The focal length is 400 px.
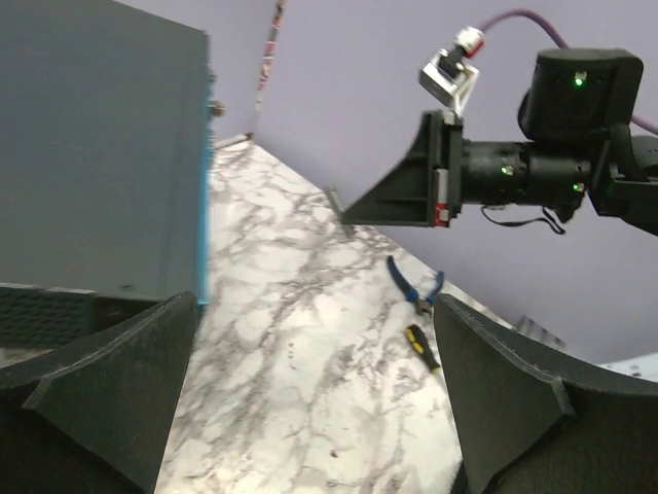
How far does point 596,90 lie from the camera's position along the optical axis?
0.965 feet

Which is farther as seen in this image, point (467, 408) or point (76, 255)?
point (76, 255)

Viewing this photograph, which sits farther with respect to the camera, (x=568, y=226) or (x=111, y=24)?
(x=568, y=226)

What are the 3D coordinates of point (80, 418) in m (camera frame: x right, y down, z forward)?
(-0.050, 0.033, 0.080)

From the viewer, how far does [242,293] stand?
2.007 ft

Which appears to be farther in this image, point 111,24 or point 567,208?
point 111,24

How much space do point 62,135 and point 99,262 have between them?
0.359 ft

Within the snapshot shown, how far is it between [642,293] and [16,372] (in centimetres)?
83.7

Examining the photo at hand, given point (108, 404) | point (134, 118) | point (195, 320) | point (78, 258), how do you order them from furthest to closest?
point (134, 118) > point (78, 258) > point (195, 320) > point (108, 404)

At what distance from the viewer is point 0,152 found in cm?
20.6

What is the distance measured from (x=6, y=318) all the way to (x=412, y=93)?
0.724m

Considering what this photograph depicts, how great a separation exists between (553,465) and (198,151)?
0.272 metres

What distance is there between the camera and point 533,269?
76.0cm

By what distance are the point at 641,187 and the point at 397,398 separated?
39.9 centimetres

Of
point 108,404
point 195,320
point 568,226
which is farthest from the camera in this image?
point 568,226

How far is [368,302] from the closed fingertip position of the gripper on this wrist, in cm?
55.4

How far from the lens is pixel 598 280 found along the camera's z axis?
0.702m

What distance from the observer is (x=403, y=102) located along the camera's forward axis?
766 mm

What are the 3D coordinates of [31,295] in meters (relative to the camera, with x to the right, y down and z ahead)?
(-0.121, 0.018, 0.160)

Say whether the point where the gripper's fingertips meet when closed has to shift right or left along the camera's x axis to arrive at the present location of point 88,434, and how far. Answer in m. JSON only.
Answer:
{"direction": "left", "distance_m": 0.044}

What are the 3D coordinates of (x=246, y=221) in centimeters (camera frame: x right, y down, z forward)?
(-15.8, -5.5, 73.8)

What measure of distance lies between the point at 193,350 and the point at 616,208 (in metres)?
0.478

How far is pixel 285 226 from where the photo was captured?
2.508 ft

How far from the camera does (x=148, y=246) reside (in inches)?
7.79

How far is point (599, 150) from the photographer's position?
0.320 meters

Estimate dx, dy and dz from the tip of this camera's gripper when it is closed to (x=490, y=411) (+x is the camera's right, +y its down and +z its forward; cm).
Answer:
(4.5, 2.0, -5.2)

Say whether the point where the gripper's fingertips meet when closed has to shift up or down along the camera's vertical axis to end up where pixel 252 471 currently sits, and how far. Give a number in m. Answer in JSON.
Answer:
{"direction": "down", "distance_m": 0.221}
